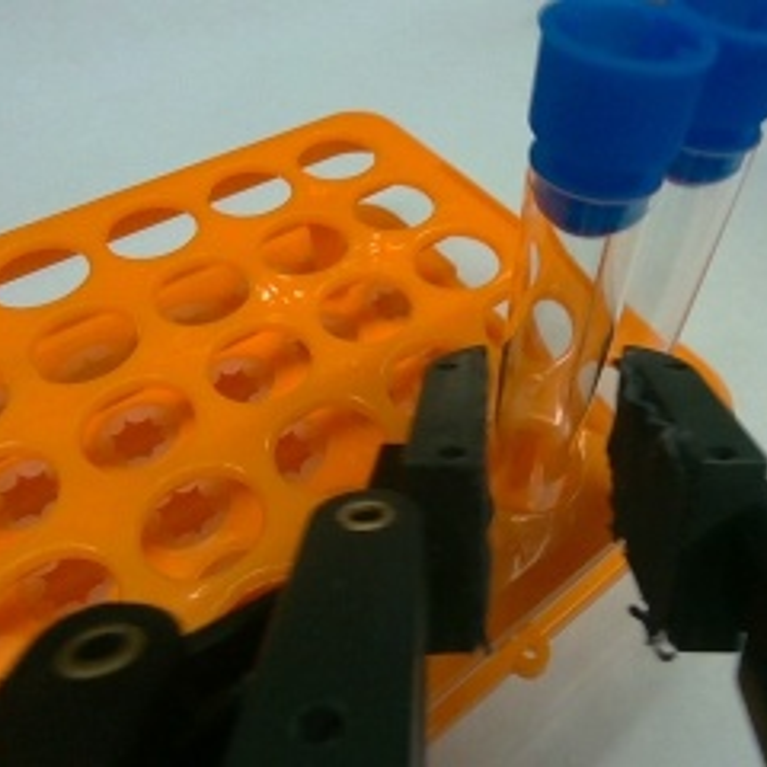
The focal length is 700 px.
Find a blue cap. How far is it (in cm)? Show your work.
Position in the image: (627, 49)
Edge pixels: (530, 108), (686, 126)
Apparent size = √((686 - 530)² + (126 - 108)²) = 157 px
Actual size ≈ 1.3 cm
Distance from the camera = focal length · actual size / apparent size = 700 · 1.3 / 157 = 5.8 cm
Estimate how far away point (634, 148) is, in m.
0.055
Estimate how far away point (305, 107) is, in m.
0.262
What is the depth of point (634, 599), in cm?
15.0
